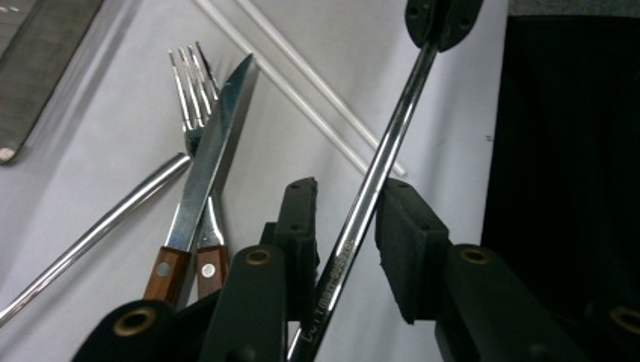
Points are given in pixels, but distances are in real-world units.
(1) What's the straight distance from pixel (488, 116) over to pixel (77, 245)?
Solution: 20.9 cm or so.
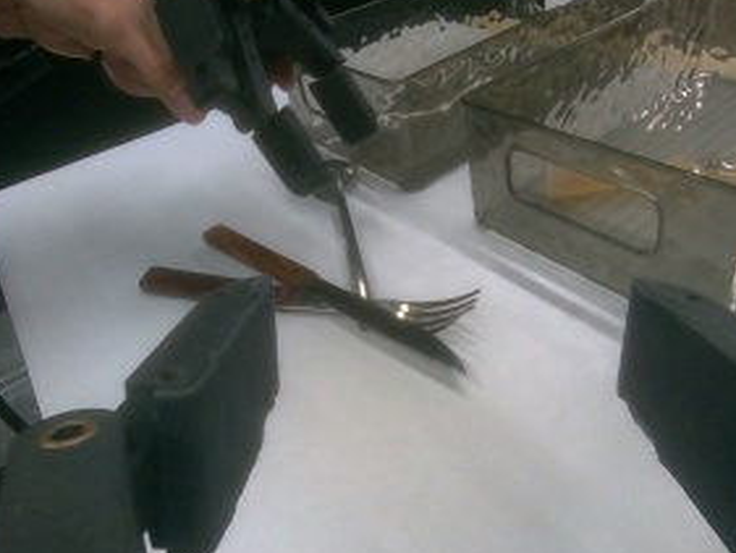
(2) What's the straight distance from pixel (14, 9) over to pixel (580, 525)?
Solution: 33.7 cm or so.
